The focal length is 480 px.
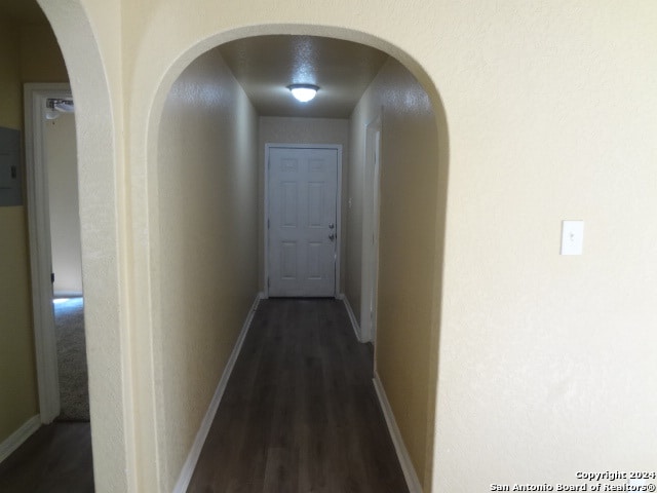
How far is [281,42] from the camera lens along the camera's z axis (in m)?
2.78

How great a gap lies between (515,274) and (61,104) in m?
4.38

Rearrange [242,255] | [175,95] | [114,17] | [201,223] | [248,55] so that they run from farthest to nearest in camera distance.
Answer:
1. [242,255]
2. [248,55]
3. [201,223]
4. [175,95]
5. [114,17]

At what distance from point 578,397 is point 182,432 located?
5.51ft

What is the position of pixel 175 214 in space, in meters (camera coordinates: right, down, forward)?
(-0.66, -0.14, 2.07)

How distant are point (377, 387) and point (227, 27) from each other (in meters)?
2.54

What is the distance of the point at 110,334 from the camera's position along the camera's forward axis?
164cm

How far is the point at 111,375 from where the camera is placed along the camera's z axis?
1.66 m

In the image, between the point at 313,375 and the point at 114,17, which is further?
the point at 313,375

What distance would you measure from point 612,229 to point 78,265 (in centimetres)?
590

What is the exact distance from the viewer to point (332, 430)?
9.14ft

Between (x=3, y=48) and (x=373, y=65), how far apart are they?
2.12 metres

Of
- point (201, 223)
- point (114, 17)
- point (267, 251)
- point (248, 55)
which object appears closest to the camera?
point (114, 17)

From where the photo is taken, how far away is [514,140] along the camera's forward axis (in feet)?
5.28

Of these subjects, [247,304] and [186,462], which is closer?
[186,462]

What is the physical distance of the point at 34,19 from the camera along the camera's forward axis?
242cm

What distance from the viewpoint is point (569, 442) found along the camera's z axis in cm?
179

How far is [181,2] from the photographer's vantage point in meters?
1.56

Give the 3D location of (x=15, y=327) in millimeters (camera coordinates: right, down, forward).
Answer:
(-1670, 431, 2561)

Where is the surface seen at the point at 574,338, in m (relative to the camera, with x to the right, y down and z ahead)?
(0.89, 0.33, 1.73)

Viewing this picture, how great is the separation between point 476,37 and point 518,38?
5.6 inches

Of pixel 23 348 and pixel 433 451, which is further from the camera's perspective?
pixel 23 348

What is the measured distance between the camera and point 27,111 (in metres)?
2.57
